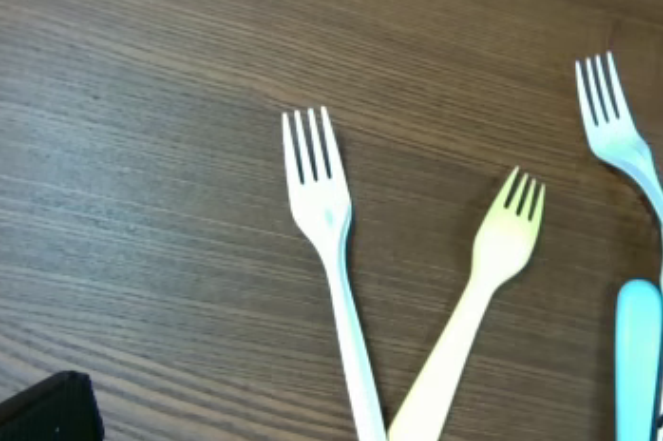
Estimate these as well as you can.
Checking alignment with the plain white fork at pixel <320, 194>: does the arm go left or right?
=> left
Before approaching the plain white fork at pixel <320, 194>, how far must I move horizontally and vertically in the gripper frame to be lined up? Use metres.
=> left 0.033 and down 0.053
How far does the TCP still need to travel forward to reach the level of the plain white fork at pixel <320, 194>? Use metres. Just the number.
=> 0.174
